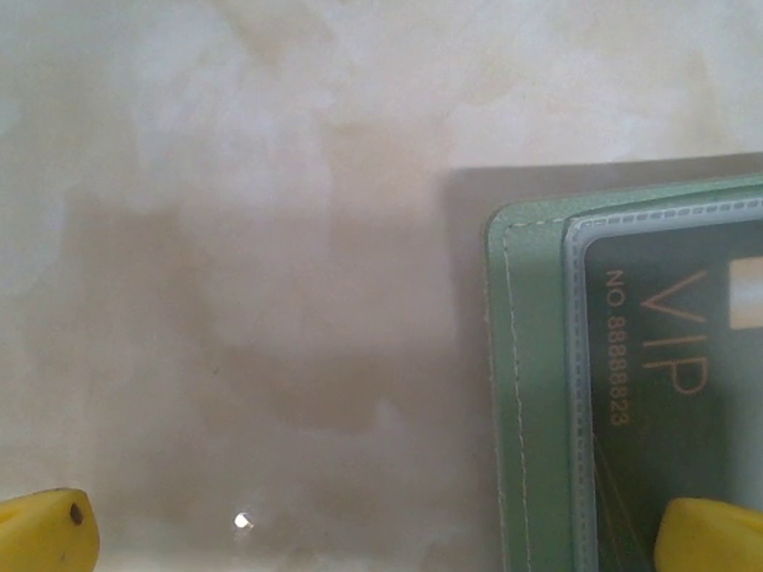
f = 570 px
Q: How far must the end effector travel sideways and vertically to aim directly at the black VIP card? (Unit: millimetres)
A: right: 53 mm and up: 33 mm
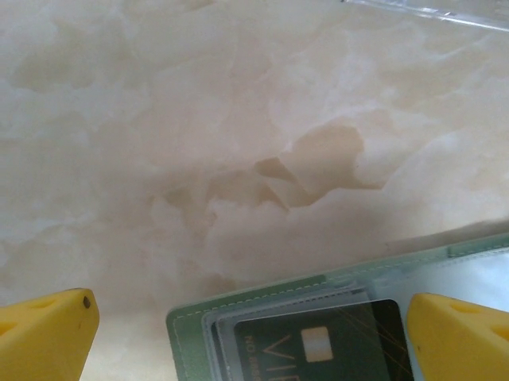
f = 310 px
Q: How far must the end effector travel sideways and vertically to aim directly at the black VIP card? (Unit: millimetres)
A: right: 32 mm and down: 18 mm
